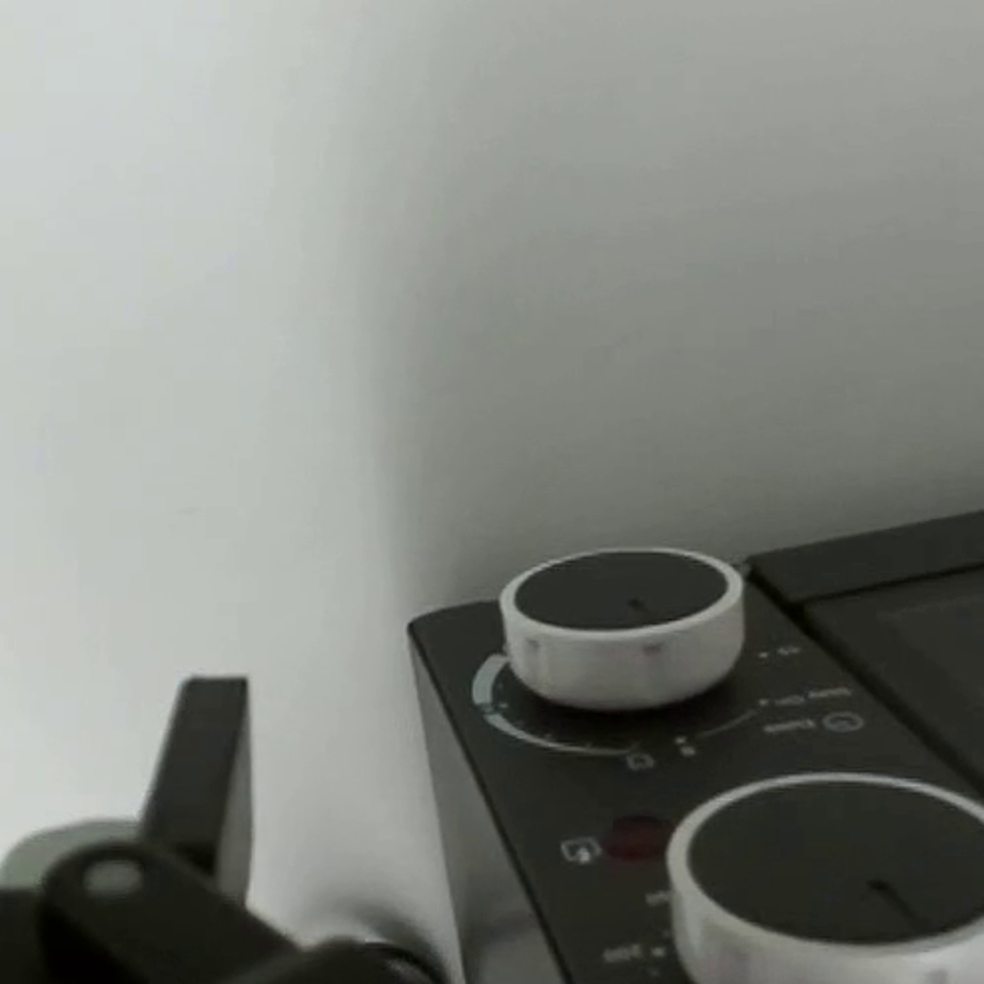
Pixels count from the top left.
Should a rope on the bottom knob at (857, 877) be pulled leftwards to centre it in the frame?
yes
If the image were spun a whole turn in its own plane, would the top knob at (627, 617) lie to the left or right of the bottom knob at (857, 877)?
left
